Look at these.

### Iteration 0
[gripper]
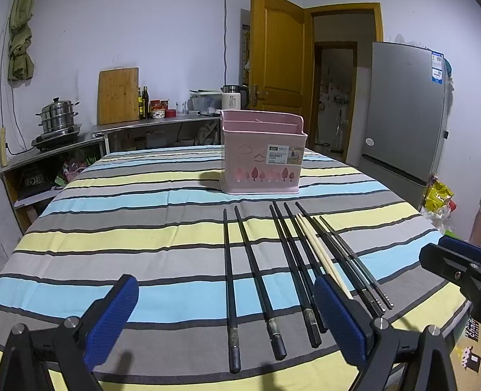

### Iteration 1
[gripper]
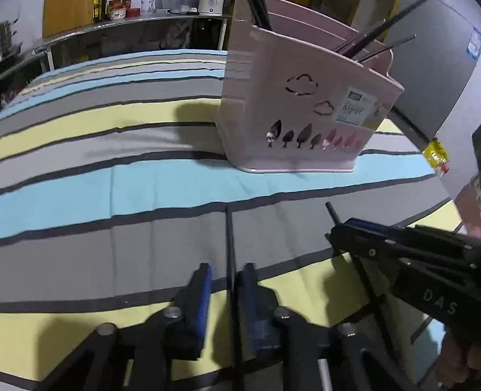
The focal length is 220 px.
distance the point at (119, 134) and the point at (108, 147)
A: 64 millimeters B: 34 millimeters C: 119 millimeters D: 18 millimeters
D
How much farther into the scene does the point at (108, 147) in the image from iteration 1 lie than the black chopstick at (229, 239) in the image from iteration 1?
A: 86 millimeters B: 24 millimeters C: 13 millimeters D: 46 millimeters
B
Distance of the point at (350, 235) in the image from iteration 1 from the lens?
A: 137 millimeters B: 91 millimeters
A
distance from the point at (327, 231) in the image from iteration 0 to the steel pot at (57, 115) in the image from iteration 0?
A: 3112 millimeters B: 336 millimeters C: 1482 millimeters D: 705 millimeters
C
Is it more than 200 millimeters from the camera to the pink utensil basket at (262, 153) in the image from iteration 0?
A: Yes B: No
A
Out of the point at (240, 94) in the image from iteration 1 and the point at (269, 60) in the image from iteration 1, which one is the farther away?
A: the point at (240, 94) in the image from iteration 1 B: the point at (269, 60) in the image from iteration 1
A
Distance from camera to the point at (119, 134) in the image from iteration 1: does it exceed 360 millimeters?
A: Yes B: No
B
